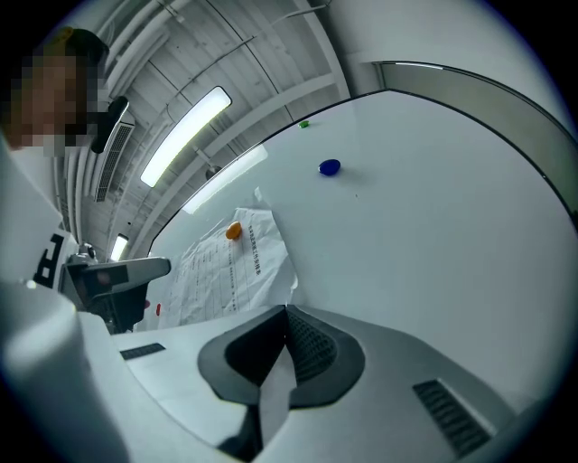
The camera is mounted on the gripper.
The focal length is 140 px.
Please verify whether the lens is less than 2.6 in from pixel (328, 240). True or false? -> false
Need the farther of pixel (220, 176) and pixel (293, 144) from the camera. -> Pixel (220, 176) is farther.
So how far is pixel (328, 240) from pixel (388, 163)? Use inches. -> About 4.9 in, straight-line.
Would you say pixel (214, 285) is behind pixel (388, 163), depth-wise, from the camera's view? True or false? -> true
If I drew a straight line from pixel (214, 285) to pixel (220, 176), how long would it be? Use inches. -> About 13.8 in.
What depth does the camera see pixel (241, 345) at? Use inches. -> Approximately 2.4 in.
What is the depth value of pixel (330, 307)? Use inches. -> It's roughly 3.7 in from the lens.
